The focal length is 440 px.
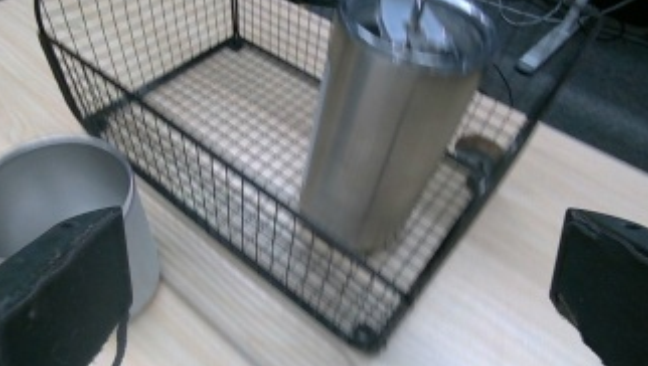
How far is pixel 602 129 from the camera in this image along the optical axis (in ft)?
4.915

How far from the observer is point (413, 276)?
0.331 meters

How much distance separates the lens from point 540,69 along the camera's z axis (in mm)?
1660

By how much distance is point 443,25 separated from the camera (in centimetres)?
24.3

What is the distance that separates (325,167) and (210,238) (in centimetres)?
11.5

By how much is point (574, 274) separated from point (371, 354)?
23.4cm

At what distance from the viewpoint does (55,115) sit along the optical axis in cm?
39.5

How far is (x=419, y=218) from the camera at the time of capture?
1.203 ft

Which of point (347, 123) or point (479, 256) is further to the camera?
point (479, 256)

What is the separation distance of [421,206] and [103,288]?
12.78 inches

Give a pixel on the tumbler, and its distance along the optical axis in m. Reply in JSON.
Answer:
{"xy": [389, 121], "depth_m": 0.235}

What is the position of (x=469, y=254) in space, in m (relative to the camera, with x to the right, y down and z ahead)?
(0.115, 0.057, 0.353)

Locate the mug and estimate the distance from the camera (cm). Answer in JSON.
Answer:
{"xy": [47, 200], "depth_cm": 27.0}

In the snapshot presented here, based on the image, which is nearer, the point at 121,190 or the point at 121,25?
the point at 121,190

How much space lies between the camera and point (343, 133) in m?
0.252

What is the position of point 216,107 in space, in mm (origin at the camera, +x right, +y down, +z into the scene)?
(-106, -74, 426)

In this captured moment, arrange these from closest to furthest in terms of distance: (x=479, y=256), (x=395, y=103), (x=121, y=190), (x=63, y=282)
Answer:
(x=63, y=282)
(x=395, y=103)
(x=121, y=190)
(x=479, y=256)

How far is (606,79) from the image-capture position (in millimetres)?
1688

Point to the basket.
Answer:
(208,181)

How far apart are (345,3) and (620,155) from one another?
1508 mm
